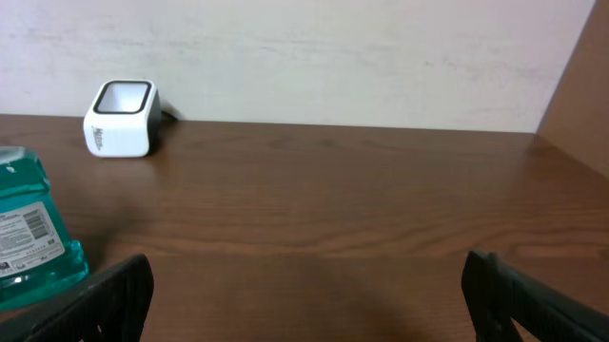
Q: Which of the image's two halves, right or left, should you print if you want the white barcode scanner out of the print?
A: right
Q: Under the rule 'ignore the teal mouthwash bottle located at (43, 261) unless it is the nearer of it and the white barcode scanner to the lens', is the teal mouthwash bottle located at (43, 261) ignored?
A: no
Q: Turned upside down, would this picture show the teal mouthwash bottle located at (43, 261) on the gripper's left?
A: no
